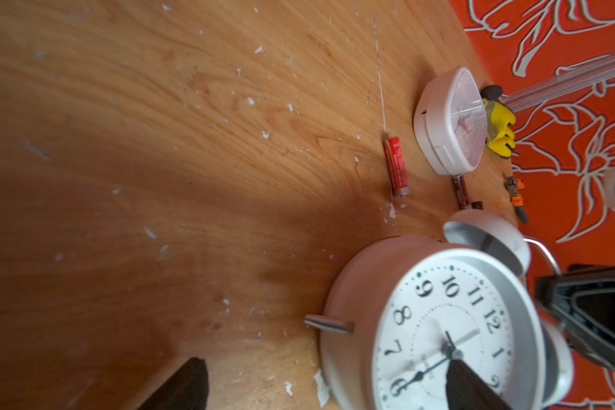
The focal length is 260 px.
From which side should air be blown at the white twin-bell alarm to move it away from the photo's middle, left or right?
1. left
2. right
1.
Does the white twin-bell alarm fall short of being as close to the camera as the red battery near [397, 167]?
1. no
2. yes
1.
